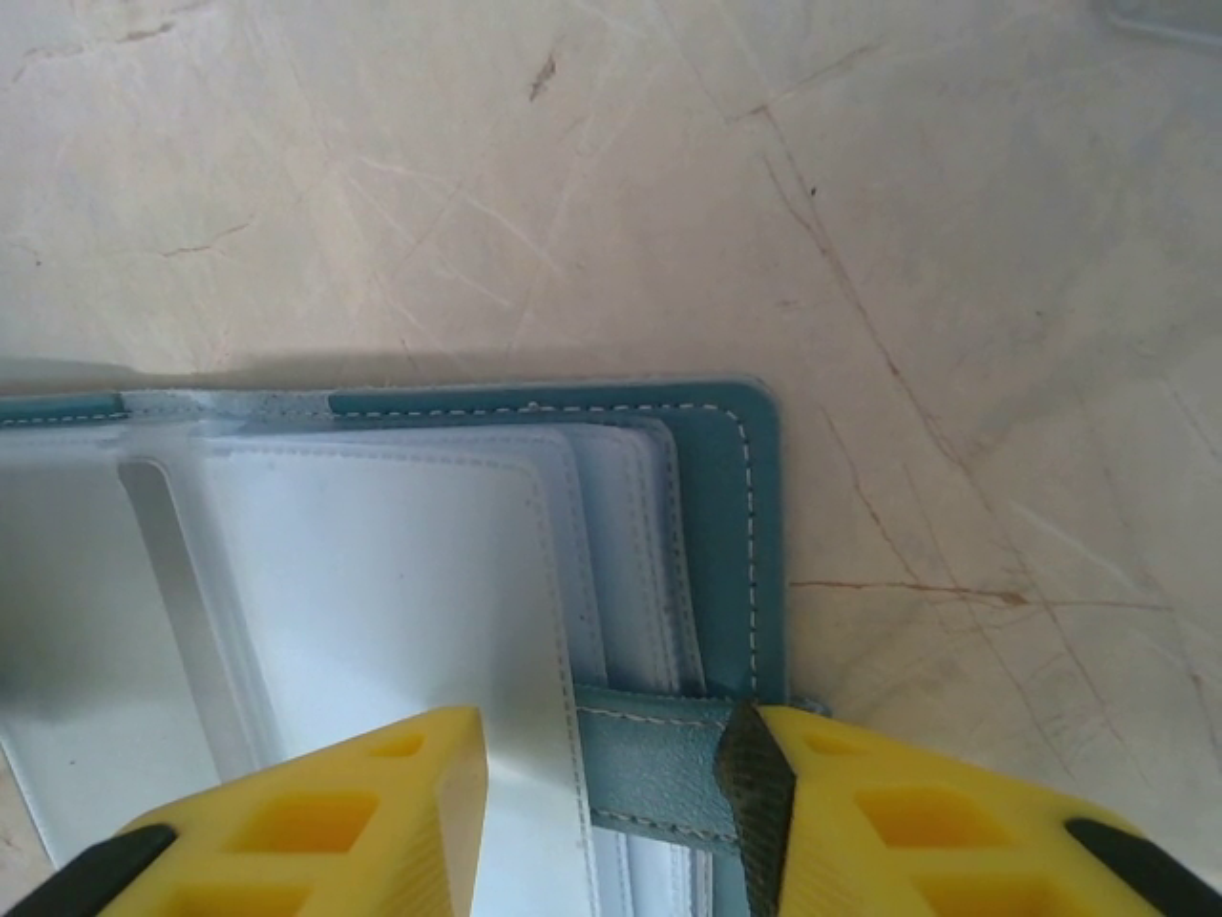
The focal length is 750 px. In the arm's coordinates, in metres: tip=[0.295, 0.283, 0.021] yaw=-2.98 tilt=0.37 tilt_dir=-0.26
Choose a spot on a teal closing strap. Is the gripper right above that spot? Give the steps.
Teal closing strap: pixel (652, 761)
Spot straight below the gripper: (617, 737)
Error right in the picture: about 0.004 m
Error up in the picture: about -0.003 m
Picture right, in the arm's axes = (cos(yaw), sin(yaw)) = (cos(-2.98), sin(-2.98)) = (-0.987, -0.161)
Picture up, in the arm's axes = (-sin(yaw), cos(yaw)) = (0.161, -0.987)
Move = error right * picture right + error up * picture up = 0.004 * (-0.987, -0.161) + (-0.003) * (0.161, -0.987) = (-0.004, 0.002) m
Target = tip + move = (0.295, 0.283) + (-0.004, 0.002) = (0.291, 0.285) m
Distance to move = sqrt((-0.004)^2 + 0.002^2) = 0.004 m
Lined up (within 0.02 m)? 0.004 < 0.02, so yes
